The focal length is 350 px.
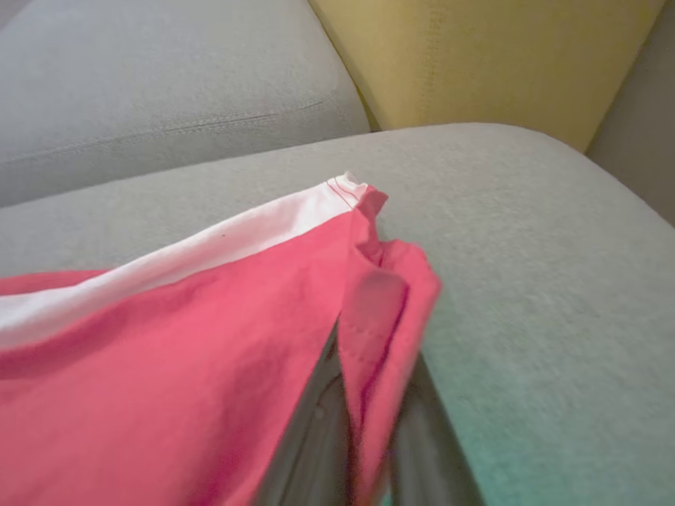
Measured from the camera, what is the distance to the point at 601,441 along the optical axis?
119mm

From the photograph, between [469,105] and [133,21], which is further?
[133,21]

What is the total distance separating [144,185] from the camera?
279 mm

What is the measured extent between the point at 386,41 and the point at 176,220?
34.5cm

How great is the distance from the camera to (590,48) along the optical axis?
14.34 inches

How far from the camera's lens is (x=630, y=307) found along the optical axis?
0.158 meters

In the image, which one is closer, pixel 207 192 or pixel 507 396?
pixel 507 396

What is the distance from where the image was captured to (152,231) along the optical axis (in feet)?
0.753

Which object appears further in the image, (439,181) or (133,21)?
(133,21)

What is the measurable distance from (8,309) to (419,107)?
409mm

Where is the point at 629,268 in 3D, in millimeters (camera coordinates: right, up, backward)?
(161, -8, -175)

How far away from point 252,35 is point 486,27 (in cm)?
31.2

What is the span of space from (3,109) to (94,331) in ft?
1.419

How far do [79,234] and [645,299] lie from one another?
336 mm

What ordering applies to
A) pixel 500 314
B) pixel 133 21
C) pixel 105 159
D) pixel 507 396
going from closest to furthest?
pixel 507 396
pixel 500 314
pixel 105 159
pixel 133 21

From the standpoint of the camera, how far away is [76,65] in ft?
1.534

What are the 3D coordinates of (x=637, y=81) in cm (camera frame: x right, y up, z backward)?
(38.7, 22.4, -42.3)

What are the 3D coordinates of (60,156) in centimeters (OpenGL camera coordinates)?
(-28.8, 10.0, -38.5)

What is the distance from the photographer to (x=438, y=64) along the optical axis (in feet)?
1.232

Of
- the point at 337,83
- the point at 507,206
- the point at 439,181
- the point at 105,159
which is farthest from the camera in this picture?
the point at 337,83

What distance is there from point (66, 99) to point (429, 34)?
16.02 inches

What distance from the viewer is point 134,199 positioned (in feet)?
0.863

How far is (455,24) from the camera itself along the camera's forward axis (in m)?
0.342
